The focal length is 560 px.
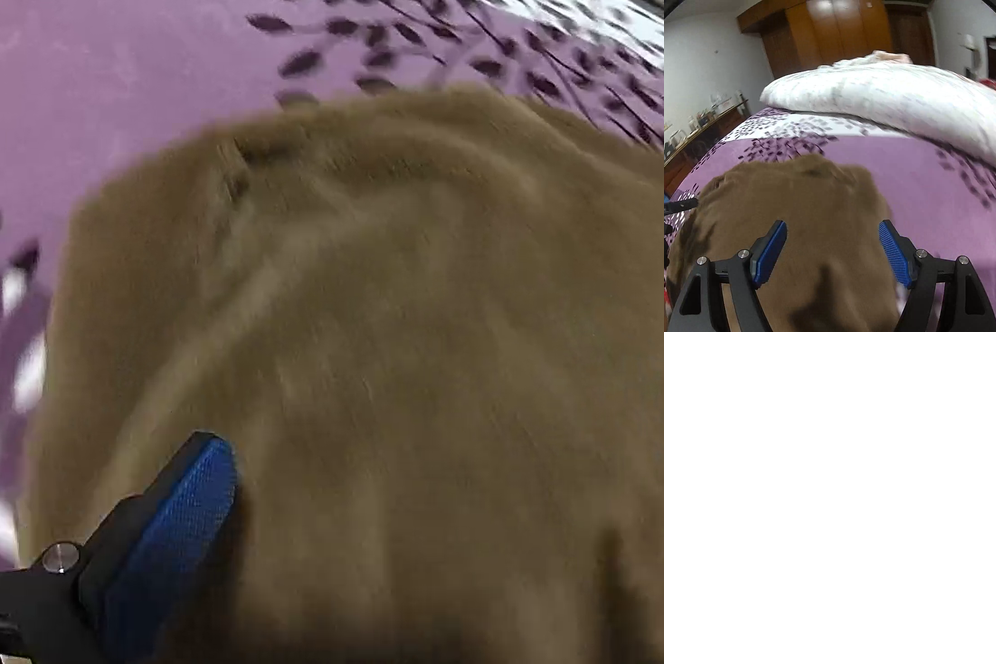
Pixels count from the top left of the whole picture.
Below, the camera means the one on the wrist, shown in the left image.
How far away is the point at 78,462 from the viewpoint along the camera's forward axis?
0.141m

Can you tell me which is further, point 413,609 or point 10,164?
point 10,164

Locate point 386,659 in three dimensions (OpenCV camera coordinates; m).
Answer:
(0.009, 0.086, 0.127)

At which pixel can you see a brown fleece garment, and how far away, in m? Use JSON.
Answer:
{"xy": [475, 366], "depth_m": 0.174}

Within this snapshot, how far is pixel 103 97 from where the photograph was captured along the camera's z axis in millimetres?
238

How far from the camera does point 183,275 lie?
6.83 inches

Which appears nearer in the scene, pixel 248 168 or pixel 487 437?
pixel 487 437

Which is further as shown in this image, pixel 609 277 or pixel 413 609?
pixel 609 277

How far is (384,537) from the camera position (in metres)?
0.142

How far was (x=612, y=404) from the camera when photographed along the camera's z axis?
0.567 feet

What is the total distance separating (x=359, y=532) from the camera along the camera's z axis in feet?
0.464

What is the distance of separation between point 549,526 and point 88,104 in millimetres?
261

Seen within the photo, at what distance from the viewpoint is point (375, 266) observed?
186mm

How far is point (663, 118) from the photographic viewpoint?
30.1 centimetres

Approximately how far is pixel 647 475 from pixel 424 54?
260 mm

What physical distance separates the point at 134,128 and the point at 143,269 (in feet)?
0.325

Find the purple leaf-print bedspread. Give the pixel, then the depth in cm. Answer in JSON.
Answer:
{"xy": [52, 41], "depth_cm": 25.4}

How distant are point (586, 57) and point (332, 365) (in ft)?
1.020

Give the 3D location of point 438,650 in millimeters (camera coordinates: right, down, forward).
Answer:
(23, 86, 129)
